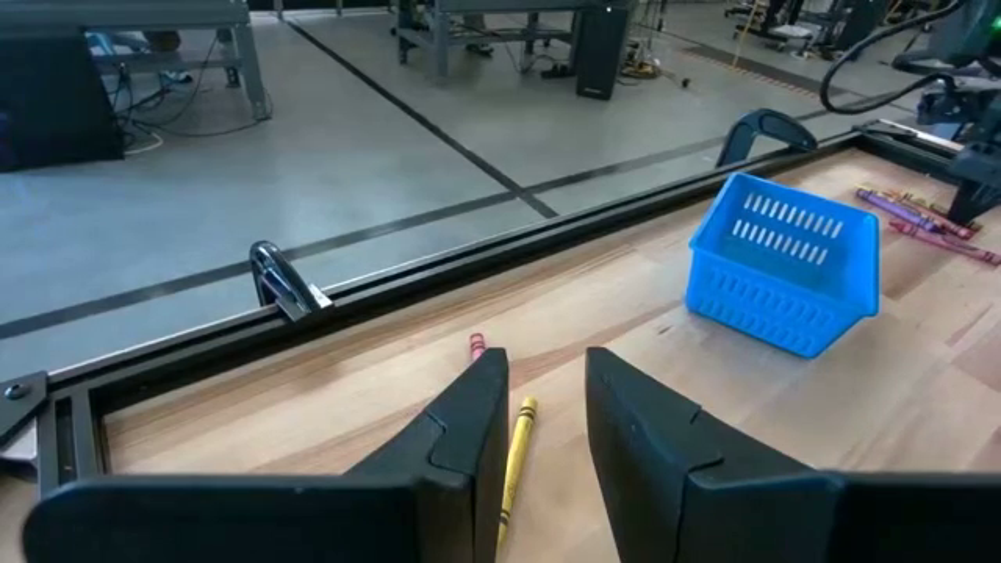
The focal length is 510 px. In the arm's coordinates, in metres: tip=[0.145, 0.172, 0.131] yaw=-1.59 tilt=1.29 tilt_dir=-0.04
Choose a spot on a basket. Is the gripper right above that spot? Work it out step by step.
Basket: at (773, 302)
Where the gripper would land: below the image
Offset right in the image: about 0.172 m
Offset up in the image: about 0.179 m
Image right, in the arm's axes = (cos(yaw), sin(yaw)) = (cos(-1.59), sin(-1.59)) = (-0.019, -1.000)
Image up, in the arm's axes = (-sin(yaw), cos(yaw)) = (1.000, -0.019)
Move = offset right * image right + offset up * image up = 0.172 * (-0.019, -1.000) + 0.179 * (1.000, -0.019) = (0.176, -0.175) m
New position = tip + move = (0.145, 0.172) + (0.176, -0.175) = (0.321, -0.003) m
Length of the move = sqrt(0.176^2 + (-0.175)^2) = 0.248 m
Lined up (within 0.02 m)? 0.248 >= 0.02, so no
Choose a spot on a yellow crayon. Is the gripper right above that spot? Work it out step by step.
Yellow crayon: at (529, 405)
Where the gripper would land: below the image
Offset right in the image: about 0.015 m
Offset up in the image: about 0.112 m
Image right, in the arm's axes = (cos(yaw), sin(yaw)) = (cos(-1.59), sin(-1.59)) = (-0.019, -1.000)
Image up, in the arm's axes = (-sin(yaw), cos(yaw)) = (1.000, -0.019)
Move = offset right * image right + offset up * image up = 0.015 * (-0.019, -1.000) + 0.112 * (1.000, -0.019) = (0.112, -0.017) m
New position = tip + move = (0.145, 0.172) + (0.112, -0.017) = (0.257, 0.155) m
Length of the move = sqrt(0.112^2 + (-0.017)^2) = 0.113 m
Lined up (within 0.02 m)? 0.113 >= 0.02, so no
